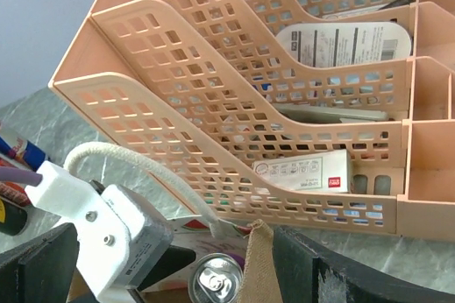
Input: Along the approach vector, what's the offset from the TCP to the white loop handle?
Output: Moving straight along its axis, the tool tip reaches the level of the white loop handle after 96 mm.
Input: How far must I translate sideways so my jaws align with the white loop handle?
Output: To be in line with the white loop handle, the fingertips should slide 51 mm left.
